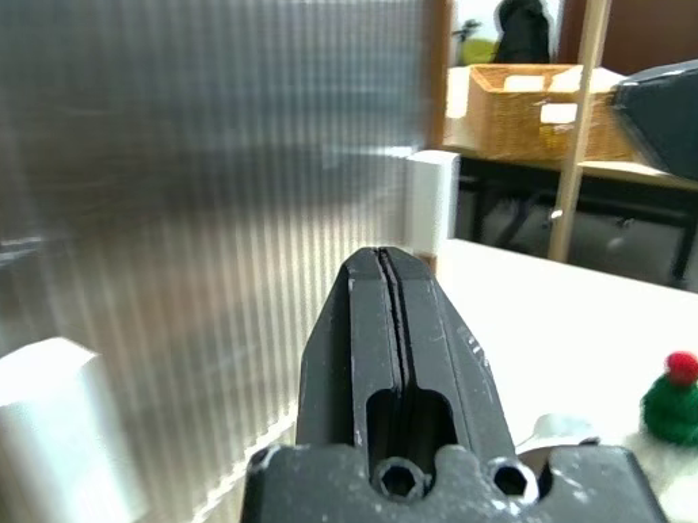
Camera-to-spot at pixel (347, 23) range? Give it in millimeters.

roughly 257 mm

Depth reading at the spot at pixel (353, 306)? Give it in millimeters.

roughly 81 mm

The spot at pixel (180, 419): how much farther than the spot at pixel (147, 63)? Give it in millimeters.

roughly 50 mm

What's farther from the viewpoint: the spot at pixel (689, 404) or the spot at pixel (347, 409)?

the spot at pixel (689, 404)

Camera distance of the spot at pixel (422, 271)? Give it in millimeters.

roughly 90 mm

